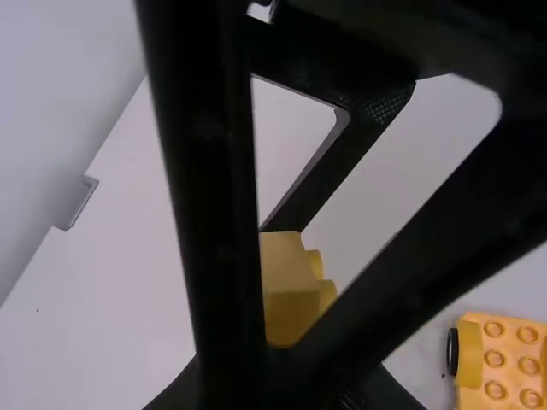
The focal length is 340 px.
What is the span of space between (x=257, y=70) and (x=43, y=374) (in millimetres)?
348

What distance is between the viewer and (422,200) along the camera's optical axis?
253 mm

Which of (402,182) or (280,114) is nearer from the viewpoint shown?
(402,182)

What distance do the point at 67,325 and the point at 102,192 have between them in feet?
0.458

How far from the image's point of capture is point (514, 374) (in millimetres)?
176

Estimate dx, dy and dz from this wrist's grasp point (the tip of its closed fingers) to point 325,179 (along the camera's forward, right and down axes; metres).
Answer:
(0.008, 0.013, -0.043)

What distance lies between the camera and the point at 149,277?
30.2 centimetres

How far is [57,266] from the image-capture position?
344 mm

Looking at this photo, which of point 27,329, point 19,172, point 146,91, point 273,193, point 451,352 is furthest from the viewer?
point 146,91

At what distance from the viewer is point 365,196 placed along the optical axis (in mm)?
269

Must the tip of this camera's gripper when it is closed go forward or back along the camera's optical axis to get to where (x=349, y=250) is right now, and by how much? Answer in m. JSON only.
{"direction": "forward", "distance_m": 0.160}

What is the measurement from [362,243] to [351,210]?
2.9 cm

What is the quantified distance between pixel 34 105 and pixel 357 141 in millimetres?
391

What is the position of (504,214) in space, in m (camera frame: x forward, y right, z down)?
(0.038, 0.025, 0.001)

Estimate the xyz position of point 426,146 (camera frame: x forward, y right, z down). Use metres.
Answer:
(0.270, 0.119, -0.050)

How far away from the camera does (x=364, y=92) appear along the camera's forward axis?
94mm

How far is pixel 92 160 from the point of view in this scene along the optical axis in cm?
42.1

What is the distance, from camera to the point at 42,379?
0.293 meters

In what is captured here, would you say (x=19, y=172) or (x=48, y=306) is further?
(x=19, y=172)

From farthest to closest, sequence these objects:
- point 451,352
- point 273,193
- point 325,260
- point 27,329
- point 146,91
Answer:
point 146,91, point 27,329, point 273,193, point 325,260, point 451,352

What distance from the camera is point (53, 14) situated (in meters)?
0.348

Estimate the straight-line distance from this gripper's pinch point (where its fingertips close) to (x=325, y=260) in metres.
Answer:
0.167

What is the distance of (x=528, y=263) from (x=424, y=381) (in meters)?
0.102

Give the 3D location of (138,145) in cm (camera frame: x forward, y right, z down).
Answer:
(38.1, -16.4, -7.2)

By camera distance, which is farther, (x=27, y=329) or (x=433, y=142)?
(x=27, y=329)

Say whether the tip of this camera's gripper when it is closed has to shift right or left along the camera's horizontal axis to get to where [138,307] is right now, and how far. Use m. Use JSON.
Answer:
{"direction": "left", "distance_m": 0.127}

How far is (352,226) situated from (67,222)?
31.1 cm
